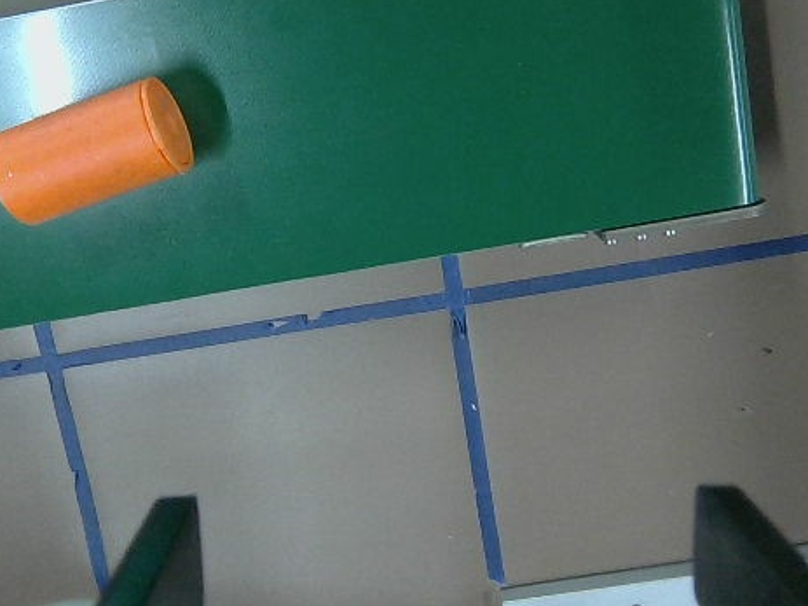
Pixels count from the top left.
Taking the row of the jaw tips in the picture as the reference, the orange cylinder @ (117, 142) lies above it.
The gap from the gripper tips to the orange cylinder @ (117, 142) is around 25.6cm.
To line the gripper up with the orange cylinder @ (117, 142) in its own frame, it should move 13.0cm left and 6.8cm up.
